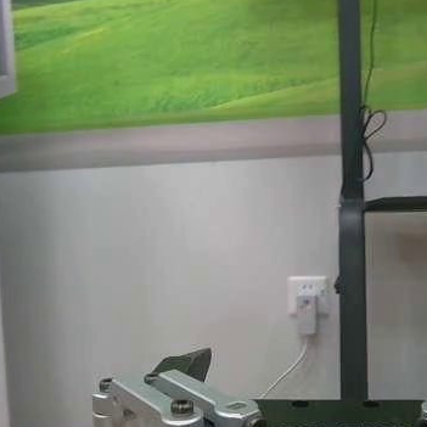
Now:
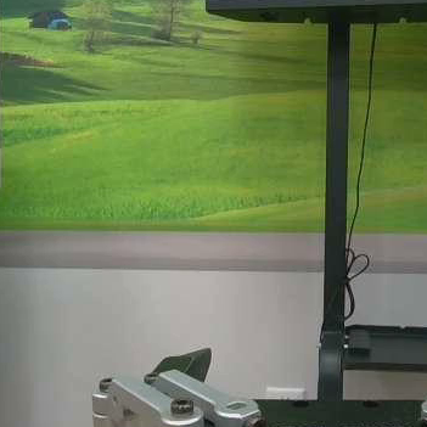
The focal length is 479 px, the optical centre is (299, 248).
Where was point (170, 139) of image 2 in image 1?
[181, 29]
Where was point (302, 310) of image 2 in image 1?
[321, 196]
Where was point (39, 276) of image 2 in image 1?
[59, 179]
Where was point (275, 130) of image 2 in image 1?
[286, 12]
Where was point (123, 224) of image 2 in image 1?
[138, 120]
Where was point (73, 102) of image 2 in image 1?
[84, 0]
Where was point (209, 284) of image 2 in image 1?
[227, 174]
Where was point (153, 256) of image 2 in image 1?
[170, 149]
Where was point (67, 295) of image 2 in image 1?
[87, 195]
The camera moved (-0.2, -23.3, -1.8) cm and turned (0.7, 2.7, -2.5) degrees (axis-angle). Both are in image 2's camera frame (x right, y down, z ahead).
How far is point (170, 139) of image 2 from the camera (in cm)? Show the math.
Same point in image 1: (181, 29)
Lens distortion: small
Without the rotation = (181, 29) rotated by (-0.7, -2.7, 2.5) degrees = (167, 28)
Disparity in y = 28 - 139 = -111 px
Pixels from centre = 28 - 248 = -220 px
Depth = (focal length * move down - pixels from centre * move ahead) / disparity = (479 * (-23.3) - (-220) * (-1.8)) / (-111) = (-11160.7 - 396) / (-111) = -11556.7 / (-111) = 104.1 cm
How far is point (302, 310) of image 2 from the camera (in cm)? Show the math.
Same point in image 1: (321, 196)
Lens distortion: small
Without the rotation = (321, 196) rotated by (-0.7, -2.7, 2.5) degrees = (301, 202)
Disparity in y = 202 - 310 = -108 px
Pixels from centre = 202 - 248 = -46 px
Depth = (focal length * move down - pixels from centre * move ahead) / disparity = (479 * (-23.3) - (-46) * (-1.8)) / (-108) = (-11160.7 - 82.8) / (-108) = -11243.5 / (-108) = 104.1 cm
